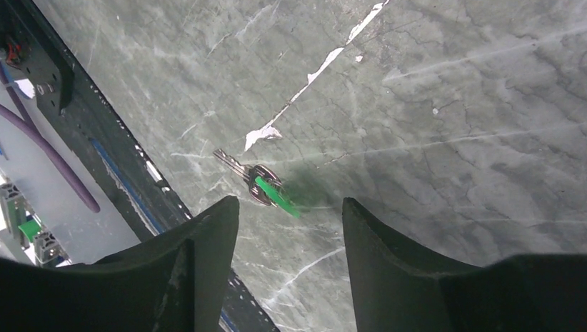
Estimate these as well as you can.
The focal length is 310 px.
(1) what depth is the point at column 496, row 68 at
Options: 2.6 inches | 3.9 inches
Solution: 3.9 inches
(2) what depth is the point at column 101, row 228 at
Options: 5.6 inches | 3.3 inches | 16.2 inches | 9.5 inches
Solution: 16.2 inches
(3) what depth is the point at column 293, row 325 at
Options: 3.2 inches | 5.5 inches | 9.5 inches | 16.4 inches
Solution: 9.5 inches
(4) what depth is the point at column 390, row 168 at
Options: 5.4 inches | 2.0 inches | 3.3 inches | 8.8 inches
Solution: 5.4 inches
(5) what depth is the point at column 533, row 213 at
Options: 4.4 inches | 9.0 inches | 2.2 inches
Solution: 4.4 inches
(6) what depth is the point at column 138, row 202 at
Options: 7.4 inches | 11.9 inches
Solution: 11.9 inches
